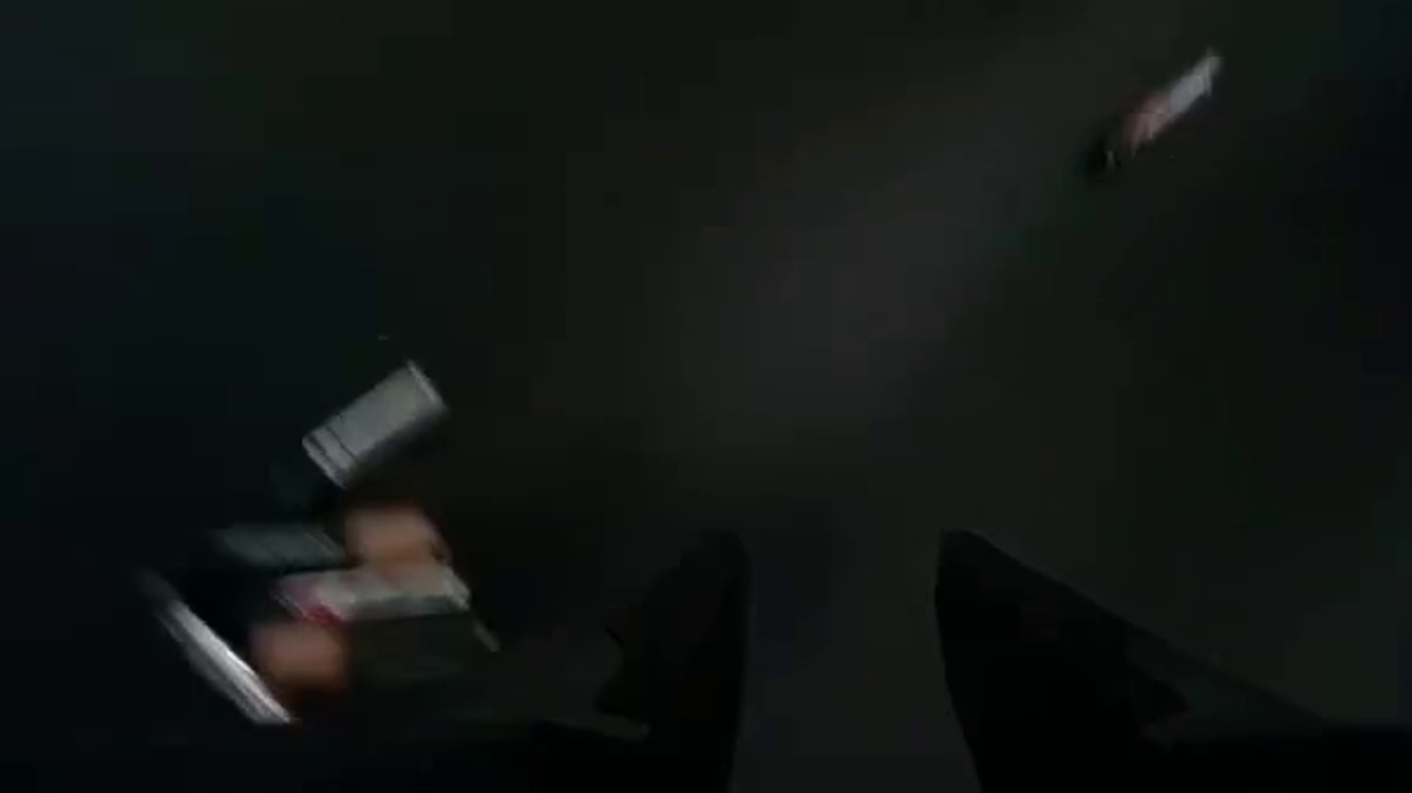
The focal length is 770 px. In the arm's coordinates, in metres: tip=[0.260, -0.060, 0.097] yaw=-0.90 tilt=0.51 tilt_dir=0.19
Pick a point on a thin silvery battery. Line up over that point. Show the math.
Thin silvery battery: pixel (402, 404)
Where the gripper would land: (703, 538)
Offset right in the picture ≈ -0.079 m
Offset up in the picture ≈ 0.034 m
Picture right, in the arm's axes = (cos(yaw), sin(yaw)) = (cos(-0.90), sin(-0.90)) = (0.622, -0.783)
Picture up, in the arm's axes = (-sin(yaw), cos(yaw)) = (0.783, 0.622)
Move = offset right × picture right + offset up × picture up = -0.079 × (0.622, -0.783) + 0.034 × (0.783, 0.622) = (-0.023, 0.083) m
Goal = tip + move = (0.260, -0.060) + (-0.023, 0.083) = (0.237, 0.023) m
Length of the move = √((-0.023)² + 0.083²) = 0.086 m
Lined up to begin with (within 0.02 m)? 0.086 ≥ 0.02, so no
